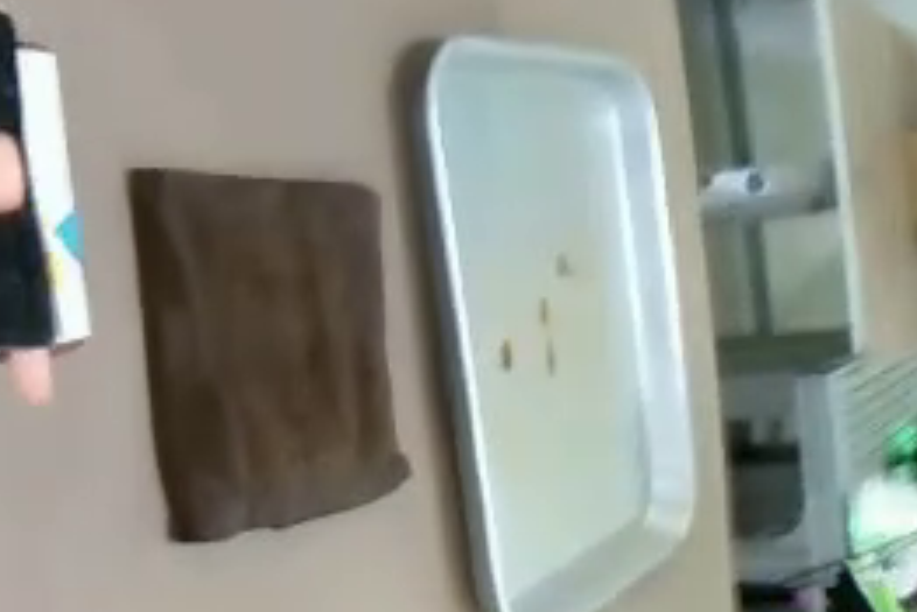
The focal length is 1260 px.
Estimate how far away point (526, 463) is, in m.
0.785
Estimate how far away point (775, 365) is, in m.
2.122
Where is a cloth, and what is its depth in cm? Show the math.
Pixel: (271, 351)
Edges: (250, 178), (288, 525)
Span in the image = sqrt((288 - 250)^2 + (525 - 178)^2) = 349 px
Actual span: about 16.2 cm
Depth = focal length * actual span / span in the image = 1260 * 16.2 / 349 = 58.5 cm
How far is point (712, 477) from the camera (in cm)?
104.5
